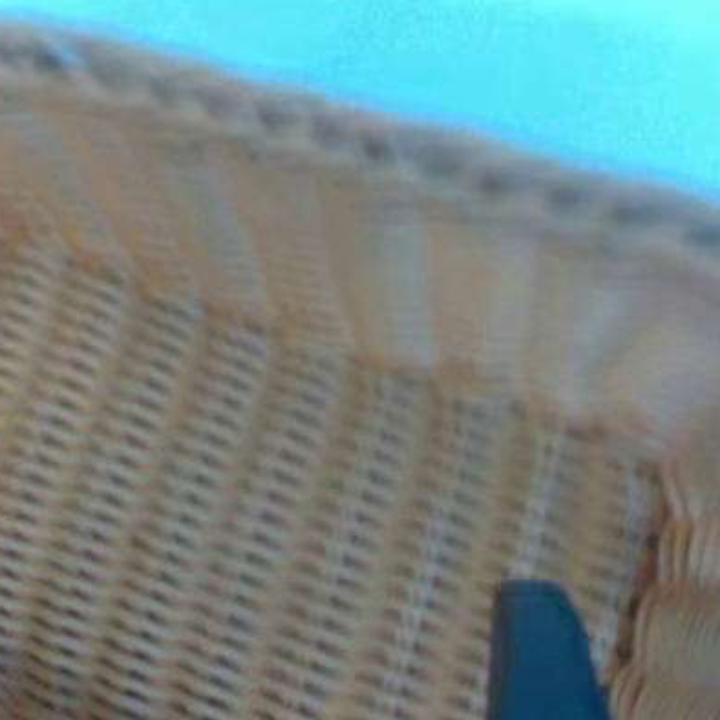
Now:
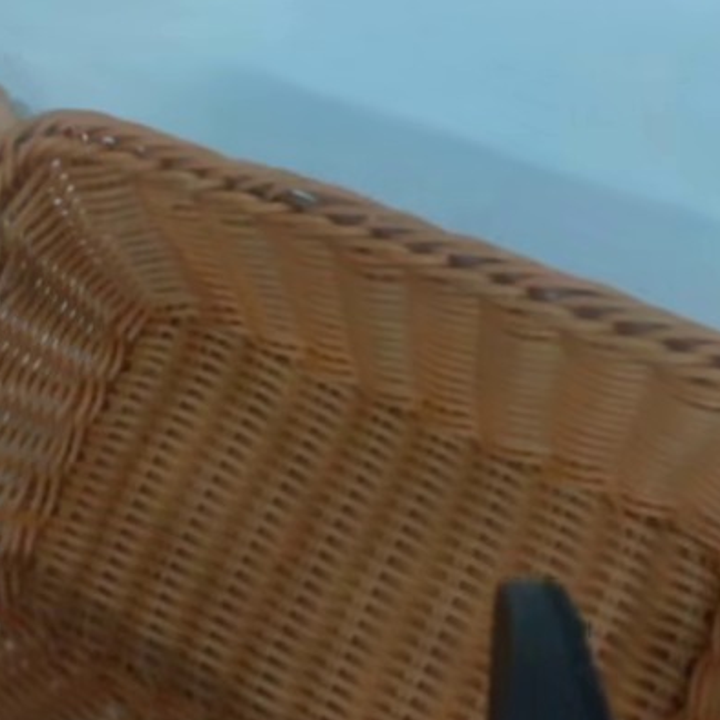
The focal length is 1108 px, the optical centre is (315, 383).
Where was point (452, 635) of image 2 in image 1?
[346, 599]
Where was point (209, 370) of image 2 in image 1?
[22, 300]
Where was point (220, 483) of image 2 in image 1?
[52, 442]
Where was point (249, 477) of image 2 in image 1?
[86, 431]
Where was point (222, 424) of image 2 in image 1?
[47, 368]
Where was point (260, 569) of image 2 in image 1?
[112, 542]
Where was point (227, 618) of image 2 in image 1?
[81, 608]
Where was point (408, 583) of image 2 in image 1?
[288, 540]
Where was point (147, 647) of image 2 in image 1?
out of view
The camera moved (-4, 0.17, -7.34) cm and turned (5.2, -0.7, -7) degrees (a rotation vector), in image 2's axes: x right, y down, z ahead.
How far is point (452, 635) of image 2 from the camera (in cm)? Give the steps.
Match in image 1: (346, 599)
Lens distortion: small
Corrected for the turn = (346, 599) rotated by (-5.2, 0.7, 7) degrees = (327, 708)
Shift in x = 327 - 452 = -125 px
Pixels from centre = 327 - 315 = 12 px
Depth = (focal length * move right - pixels from centre * move ahead) / shift = (1108 * (-4) - 12 * (-7.34)) / (-125) = (-4432 - (-88.08)) / (-125) = -4343.92 / (-125) = 34.8 cm
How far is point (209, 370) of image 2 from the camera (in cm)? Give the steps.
Match in image 1: (22, 300)
Lens distortion: small
Corrected for the turn = (22, 300) rotated by (-5.2, 0.7, 7) degrees = (44, 367)
Shift in x = 44 - 209 = -165 px
Pixels from centre = 44 - 315 = -271 px
Depth = (focal length * move right - pixels from centre * move ahead) / shift = (1108 * (-4) - (-271) * (-7.34)) / (-165) = (-4432 - 1989.14) / (-165) = -6421.14 / (-165) = 38.9 cm
